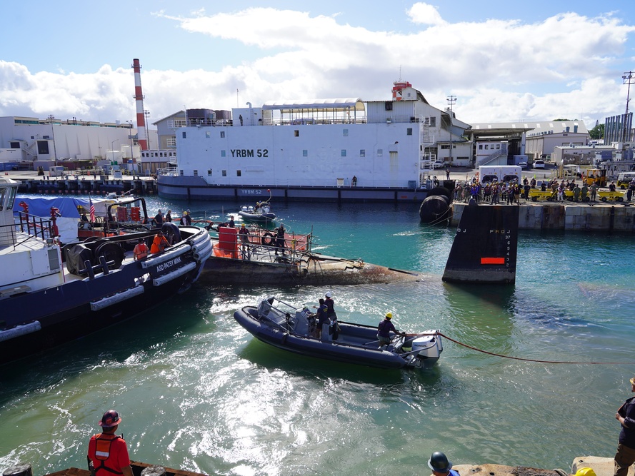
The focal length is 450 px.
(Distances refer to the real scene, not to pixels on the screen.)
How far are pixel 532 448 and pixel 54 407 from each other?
384 inches

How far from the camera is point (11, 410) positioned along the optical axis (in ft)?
31.9

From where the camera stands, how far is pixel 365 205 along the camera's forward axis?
138ft

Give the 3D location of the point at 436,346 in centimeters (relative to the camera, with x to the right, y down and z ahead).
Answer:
(281, 256, 1065)

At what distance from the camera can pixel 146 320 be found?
48.2 feet

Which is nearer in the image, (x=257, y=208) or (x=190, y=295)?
(x=190, y=295)

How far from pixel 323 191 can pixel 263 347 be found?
32.2 meters

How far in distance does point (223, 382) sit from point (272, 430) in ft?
7.29

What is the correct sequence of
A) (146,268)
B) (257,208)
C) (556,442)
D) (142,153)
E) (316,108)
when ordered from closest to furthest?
(556,442), (146,268), (257,208), (316,108), (142,153)

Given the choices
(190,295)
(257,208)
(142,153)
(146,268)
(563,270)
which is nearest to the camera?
(146,268)

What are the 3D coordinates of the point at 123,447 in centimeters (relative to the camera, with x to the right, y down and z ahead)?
(-216, 232, 502)

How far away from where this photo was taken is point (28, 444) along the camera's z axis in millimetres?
8638

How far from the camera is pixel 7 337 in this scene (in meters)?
10.9

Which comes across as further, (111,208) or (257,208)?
(257,208)

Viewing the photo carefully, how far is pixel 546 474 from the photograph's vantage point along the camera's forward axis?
5950mm

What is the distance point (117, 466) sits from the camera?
497cm

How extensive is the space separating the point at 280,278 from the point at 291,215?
19.8 m

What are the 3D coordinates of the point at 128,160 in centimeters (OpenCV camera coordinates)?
(-3202, -1318, 7664)

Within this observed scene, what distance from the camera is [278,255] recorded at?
740 inches

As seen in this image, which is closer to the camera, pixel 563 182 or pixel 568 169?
pixel 563 182

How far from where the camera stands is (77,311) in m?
12.4

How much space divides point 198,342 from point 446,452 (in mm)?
7478

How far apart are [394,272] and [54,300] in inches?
478
